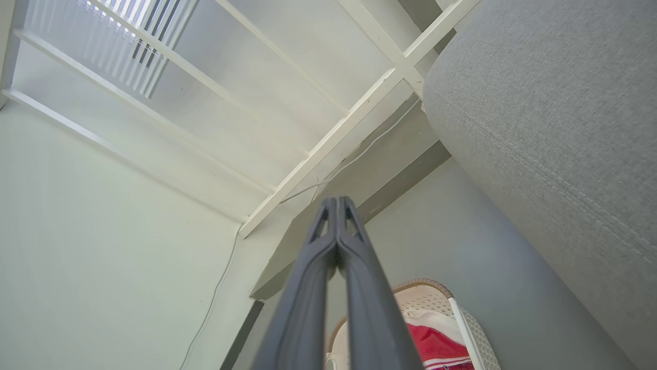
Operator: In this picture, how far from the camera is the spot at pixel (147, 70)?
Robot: 828 mm
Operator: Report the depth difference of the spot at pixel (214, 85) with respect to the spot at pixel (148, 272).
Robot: -155 mm
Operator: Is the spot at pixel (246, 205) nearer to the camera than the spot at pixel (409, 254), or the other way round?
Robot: the spot at pixel (409, 254)
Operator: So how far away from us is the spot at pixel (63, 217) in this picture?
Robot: 730 mm
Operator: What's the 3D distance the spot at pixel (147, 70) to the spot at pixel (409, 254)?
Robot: 1013 mm
